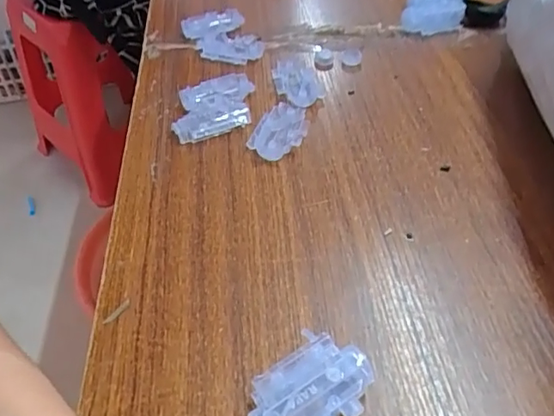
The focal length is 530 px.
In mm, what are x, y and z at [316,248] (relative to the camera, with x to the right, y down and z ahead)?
(28, 29, 379)

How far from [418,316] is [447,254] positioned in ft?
0.192

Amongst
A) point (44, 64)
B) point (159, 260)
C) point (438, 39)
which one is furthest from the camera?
point (44, 64)

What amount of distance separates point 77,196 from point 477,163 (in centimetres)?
119.3

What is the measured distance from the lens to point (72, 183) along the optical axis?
54.82 inches

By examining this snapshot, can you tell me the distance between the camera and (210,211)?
0.404m

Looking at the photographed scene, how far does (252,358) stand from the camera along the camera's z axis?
12.59 inches

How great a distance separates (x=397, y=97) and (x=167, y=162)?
0.734 ft

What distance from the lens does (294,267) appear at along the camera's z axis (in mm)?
366

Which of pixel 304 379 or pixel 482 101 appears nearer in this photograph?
pixel 304 379

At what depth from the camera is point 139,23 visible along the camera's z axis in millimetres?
1017

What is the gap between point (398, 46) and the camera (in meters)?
0.569

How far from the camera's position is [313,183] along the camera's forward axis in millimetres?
425

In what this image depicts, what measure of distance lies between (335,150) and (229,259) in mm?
138

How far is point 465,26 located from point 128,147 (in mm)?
389

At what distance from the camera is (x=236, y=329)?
33.3cm

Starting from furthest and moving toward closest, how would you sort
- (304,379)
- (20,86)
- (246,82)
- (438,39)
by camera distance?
(20,86)
(438,39)
(246,82)
(304,379)

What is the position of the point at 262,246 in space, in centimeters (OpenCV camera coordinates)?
(-1.0, 2.7, 37.8)

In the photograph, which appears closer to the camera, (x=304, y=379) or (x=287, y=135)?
(x=304, y=379)

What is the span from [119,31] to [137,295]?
837mm

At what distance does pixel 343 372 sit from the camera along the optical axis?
0.282 meters

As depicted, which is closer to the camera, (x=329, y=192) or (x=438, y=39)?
(x=329, y=192)

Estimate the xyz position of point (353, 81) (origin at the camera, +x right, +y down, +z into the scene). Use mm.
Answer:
(76, -125, 525)
